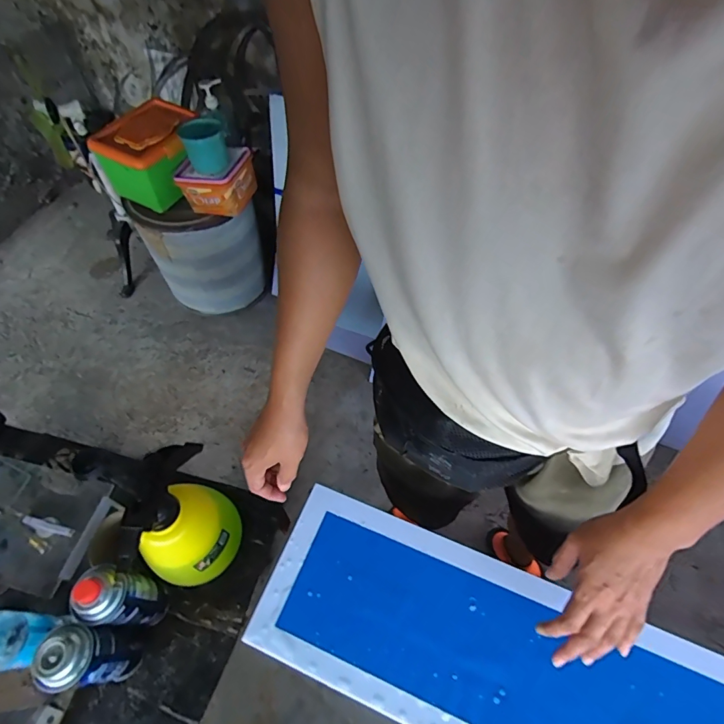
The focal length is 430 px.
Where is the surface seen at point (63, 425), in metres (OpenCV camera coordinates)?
(-0.980, 0.209, 1.415)

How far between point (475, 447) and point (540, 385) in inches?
4.91

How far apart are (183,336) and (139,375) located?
0.699 ft

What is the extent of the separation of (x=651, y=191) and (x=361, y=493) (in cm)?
123.5

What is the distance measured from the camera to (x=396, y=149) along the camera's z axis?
259 millimetres

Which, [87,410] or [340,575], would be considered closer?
[340,575]

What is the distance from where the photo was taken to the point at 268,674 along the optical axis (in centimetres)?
49.8

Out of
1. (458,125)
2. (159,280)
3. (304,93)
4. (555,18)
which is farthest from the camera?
(159,280)

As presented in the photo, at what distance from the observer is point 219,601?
2.239 ft

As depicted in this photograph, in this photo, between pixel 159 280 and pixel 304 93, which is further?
pixel 159 280

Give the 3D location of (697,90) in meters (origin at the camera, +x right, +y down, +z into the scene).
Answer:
(0.139, -0.113, 0.179)

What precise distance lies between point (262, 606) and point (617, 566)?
1.315 feet

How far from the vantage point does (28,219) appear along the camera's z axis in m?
1.94

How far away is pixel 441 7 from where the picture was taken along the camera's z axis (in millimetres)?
200

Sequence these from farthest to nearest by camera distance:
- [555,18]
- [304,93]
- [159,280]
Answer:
1. [159,280]
2. [304,93]
3. [555,18]

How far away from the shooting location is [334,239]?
444 mm

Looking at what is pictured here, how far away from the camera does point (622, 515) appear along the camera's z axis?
445 mm

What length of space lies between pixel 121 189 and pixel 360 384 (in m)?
0.98

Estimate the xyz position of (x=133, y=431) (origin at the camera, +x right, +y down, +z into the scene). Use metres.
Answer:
(-0.760, 0.230, 1.435)

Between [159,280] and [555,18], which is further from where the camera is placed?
[159,280]

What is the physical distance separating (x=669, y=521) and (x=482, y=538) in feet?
3.10

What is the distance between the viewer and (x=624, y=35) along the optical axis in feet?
0.56

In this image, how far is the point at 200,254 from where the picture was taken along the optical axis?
1.41 m
